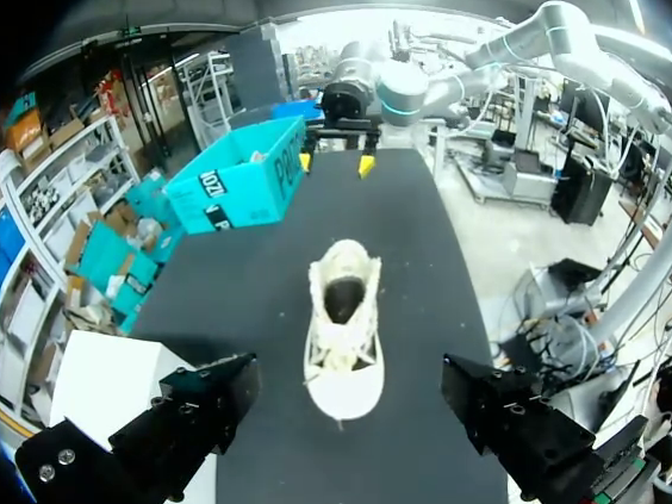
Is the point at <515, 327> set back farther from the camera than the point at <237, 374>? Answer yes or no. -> yes
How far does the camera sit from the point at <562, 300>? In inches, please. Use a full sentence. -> The camera is separated from the point at <562, 300> by 28.7 in.
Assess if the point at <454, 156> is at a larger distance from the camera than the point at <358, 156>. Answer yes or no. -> yes
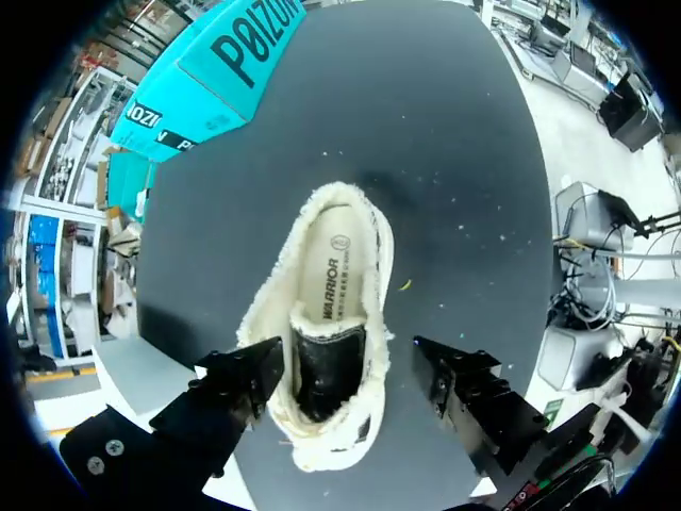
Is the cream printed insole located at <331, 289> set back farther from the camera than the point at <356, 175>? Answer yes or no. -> no
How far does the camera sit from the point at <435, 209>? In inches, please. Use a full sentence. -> The camera is separated from the point at <435, 209> by 7.4 in.
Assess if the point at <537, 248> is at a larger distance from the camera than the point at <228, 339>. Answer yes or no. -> no
